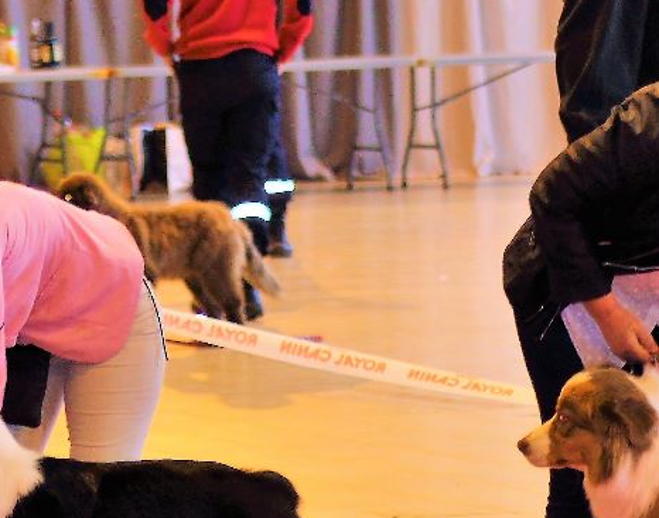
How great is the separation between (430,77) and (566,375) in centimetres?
2375

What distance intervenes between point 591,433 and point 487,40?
80.9ft

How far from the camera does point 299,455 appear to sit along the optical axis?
12.2m

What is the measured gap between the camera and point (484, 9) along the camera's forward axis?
31094 mm

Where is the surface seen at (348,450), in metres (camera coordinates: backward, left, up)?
(-12.35, -0.06, -0.59)

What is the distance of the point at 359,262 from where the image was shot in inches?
824

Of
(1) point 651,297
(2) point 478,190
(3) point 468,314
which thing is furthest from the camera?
(2) point 478,190

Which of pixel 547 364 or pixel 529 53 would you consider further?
pixel 529 53

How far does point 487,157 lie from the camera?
31114 millimetres

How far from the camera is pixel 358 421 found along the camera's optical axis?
13309mm

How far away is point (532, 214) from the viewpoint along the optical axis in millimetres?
7024

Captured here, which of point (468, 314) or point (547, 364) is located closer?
point (547, 364)

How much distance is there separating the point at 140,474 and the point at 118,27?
77.3ft

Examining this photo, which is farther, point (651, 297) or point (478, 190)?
point (478, 190)

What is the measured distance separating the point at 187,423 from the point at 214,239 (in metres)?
3.03

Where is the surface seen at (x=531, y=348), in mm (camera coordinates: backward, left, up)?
(-7155, -358, -160)

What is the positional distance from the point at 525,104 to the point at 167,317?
2187cm

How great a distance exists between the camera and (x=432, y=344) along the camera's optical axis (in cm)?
1579

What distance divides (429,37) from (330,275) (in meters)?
11.3

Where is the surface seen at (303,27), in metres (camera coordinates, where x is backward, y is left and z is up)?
(-18.58, 0.12, 1.07)

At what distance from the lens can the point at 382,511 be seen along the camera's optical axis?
10.7m

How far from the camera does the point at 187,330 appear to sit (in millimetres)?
10163

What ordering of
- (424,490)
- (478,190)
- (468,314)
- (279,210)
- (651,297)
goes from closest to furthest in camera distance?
(651,297) < (424,490) < (468,314) < (279,210) < (478,190)
